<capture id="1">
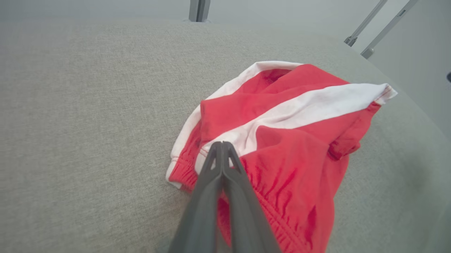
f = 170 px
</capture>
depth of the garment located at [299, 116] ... 175 mm
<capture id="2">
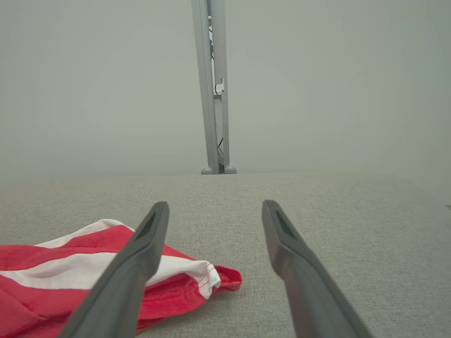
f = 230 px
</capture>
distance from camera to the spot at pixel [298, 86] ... 646 mm
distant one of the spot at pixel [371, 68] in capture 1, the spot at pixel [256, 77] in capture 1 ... The spot at pixel [371, 68] in capture 1
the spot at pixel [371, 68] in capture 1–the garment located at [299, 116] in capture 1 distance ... 468 mm
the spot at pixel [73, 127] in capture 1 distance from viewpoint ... 140 mm
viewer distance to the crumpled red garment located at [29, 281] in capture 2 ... 200 mm
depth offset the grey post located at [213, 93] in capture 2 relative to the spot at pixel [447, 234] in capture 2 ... 372 mm
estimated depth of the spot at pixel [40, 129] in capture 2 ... 695 mm
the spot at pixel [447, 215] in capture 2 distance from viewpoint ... 333 mm
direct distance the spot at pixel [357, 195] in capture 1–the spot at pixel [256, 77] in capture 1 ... 182 mm
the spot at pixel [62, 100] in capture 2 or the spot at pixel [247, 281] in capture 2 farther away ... The spot at pixel [62, 100] in capture 2
